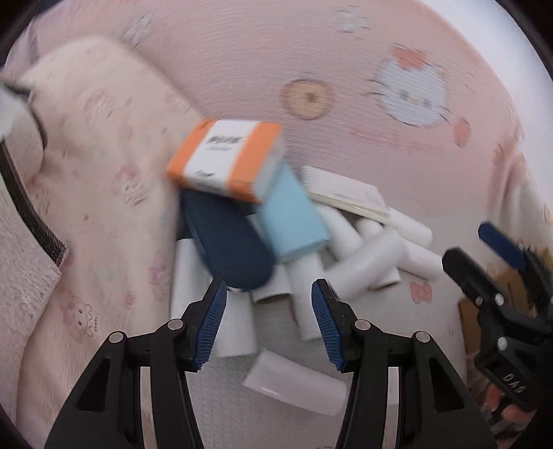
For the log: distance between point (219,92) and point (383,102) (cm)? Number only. 25
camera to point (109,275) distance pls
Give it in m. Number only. 0.15
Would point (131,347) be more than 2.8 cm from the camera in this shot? yes
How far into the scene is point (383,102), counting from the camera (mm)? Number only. 265
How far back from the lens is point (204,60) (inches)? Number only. 8
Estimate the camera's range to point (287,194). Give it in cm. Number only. 23
